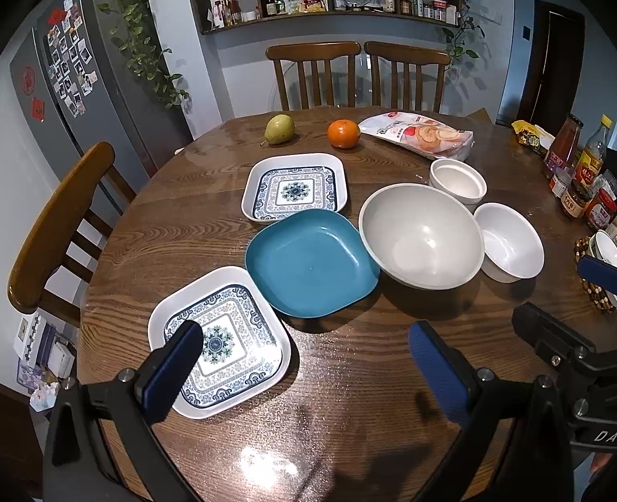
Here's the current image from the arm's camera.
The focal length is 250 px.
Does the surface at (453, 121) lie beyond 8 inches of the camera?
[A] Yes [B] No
A
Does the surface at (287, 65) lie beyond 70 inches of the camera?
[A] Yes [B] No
B
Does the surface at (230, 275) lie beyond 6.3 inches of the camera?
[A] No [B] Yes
B
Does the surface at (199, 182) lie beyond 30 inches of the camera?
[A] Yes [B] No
B
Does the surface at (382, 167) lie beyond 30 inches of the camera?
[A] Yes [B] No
B
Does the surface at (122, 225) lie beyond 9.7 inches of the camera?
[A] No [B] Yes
B
